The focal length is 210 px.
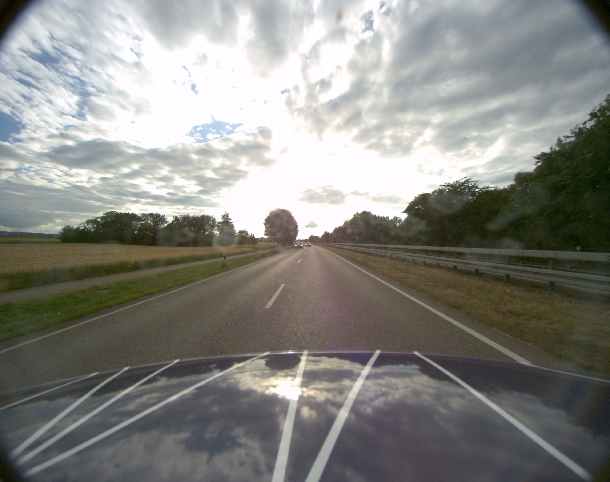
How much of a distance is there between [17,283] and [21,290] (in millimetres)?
481

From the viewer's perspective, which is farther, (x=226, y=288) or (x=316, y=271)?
(x=316, y=271)

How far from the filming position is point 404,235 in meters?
45.1

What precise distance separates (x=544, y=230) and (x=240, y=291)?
24168 mm

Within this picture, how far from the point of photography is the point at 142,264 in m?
18.3

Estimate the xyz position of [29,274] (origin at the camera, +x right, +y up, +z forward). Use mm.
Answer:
(-14757, -1674, 11429)

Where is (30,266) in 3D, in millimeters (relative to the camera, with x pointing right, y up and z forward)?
(-18327, -1513, 14235)

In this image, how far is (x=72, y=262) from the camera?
16.3 metres

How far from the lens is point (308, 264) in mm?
15272

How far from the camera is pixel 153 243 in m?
59.6

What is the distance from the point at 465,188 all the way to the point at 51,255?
4523 centimetres

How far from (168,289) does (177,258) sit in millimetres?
18289

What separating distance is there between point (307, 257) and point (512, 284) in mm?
16223

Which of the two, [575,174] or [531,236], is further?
[531,236]

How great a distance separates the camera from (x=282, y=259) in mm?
20950

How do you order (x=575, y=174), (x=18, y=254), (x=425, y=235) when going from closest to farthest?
(x=575, y=174) < (x=18, y=254) < (x=425, y=235)

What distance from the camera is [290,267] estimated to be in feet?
46.0

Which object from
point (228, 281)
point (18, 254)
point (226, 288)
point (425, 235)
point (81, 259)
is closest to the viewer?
point (226, 288)

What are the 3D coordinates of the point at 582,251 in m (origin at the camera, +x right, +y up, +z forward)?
(19.59, -0.59, 15.19)

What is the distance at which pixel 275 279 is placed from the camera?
9.69 meters

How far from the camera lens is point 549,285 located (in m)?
5.64

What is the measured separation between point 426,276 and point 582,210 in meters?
13.3

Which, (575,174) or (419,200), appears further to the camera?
(419,200)
